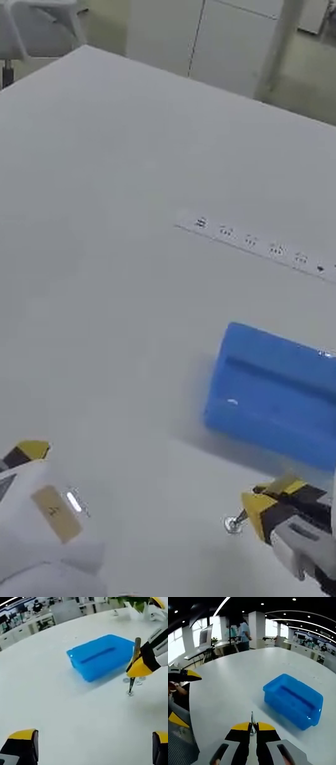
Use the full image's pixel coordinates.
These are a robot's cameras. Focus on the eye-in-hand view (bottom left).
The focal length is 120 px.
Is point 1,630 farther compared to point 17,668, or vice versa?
point 1,630

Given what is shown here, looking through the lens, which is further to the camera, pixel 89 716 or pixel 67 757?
pixel 89 716

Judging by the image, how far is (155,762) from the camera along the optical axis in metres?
0.067

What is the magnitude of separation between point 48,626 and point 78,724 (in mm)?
4095

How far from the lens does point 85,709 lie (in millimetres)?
242

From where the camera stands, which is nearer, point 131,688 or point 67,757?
point 67,757

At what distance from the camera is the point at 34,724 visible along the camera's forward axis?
0.242 m

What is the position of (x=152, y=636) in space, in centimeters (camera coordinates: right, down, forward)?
(12.2, -7.8, 17.9)

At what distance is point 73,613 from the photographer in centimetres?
157.1

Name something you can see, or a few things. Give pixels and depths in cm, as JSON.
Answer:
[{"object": "blue container", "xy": [98, 655], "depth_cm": 38.5}, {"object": "washers", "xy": [126, 680], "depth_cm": 27.6}]

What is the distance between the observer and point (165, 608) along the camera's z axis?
105 mm

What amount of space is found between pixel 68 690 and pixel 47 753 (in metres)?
0.159

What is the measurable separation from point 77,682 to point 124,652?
14.9 cm

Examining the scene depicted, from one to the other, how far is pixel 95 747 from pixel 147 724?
0.322 ft

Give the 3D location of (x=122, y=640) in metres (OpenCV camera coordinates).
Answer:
(0.118, -0.126, 0.343)

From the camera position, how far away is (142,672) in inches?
7.03

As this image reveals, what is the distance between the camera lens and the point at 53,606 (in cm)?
140.8

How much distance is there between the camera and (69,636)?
0.631m
